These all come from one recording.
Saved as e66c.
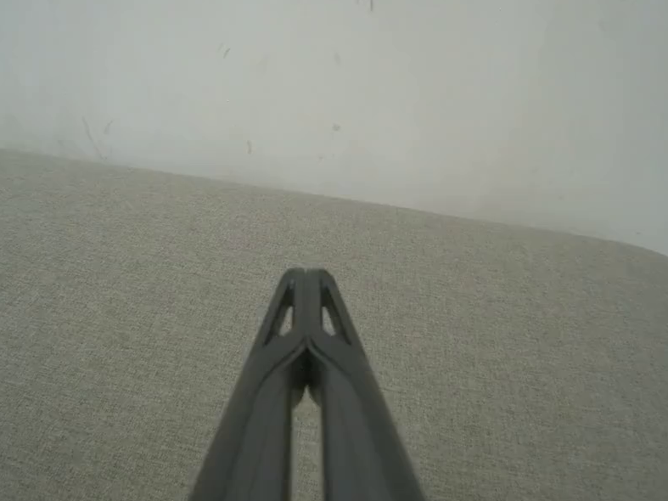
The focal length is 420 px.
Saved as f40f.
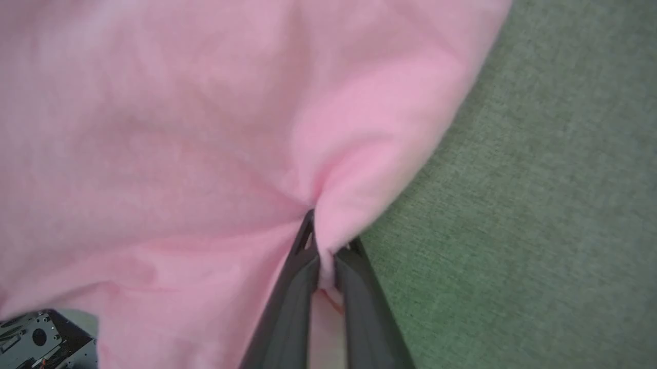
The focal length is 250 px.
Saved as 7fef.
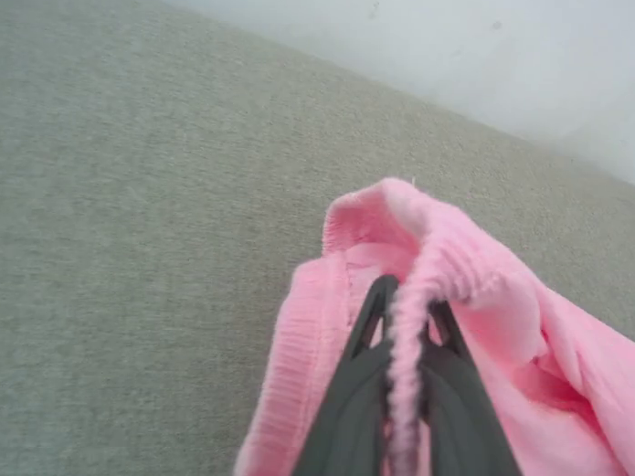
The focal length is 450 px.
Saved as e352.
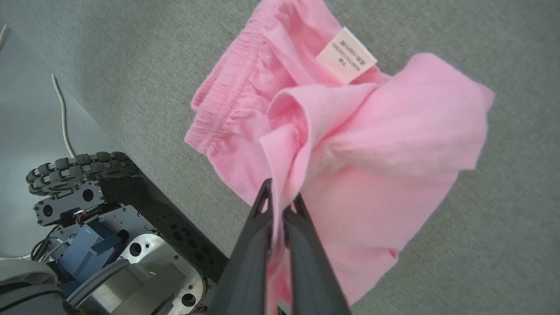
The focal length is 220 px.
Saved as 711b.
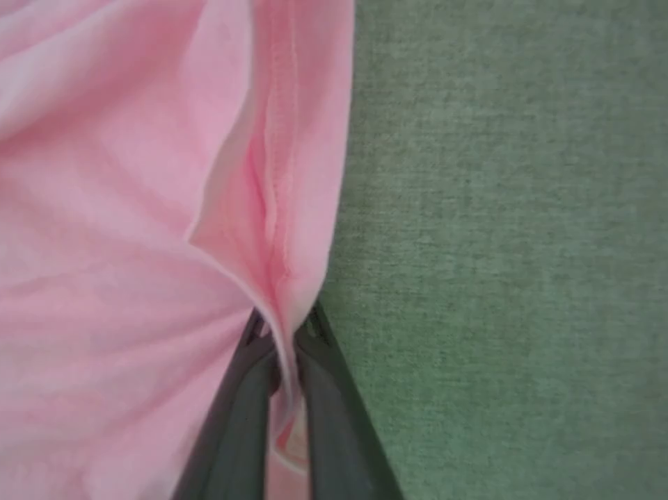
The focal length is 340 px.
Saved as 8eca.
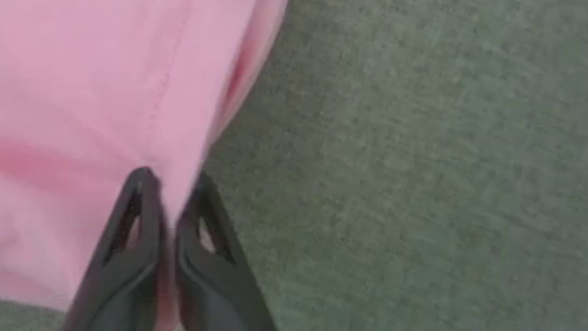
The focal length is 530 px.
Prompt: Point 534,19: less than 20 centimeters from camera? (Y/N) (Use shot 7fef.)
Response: N.

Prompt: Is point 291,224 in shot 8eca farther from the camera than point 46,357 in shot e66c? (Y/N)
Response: N.

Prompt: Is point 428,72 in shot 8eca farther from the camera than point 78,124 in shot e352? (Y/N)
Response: N.

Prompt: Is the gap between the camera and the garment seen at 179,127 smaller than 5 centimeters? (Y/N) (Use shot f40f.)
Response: N.

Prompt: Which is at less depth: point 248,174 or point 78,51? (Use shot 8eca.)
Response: Point 78,51.

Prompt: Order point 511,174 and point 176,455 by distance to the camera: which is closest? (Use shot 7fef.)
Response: Point 176,455.

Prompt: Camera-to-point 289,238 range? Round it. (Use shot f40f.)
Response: Approximately 10 centimeters.

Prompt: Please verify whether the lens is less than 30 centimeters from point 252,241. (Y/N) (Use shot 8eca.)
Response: Y.

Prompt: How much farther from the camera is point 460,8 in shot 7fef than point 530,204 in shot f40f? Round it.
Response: 34 centimeters.

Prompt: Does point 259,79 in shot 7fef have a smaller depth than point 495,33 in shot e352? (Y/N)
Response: N.

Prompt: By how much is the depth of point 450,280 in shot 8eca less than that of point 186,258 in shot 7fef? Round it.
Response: 9 centimeters.

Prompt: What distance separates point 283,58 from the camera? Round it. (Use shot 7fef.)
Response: Approximately 35 centimeters.

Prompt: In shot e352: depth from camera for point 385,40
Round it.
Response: Approximately 16 centimeters.

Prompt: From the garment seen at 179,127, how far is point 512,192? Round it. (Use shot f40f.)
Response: Approximately 13 centimeters.

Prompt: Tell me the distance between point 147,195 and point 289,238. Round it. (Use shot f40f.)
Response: Approximately 6 centimeters.

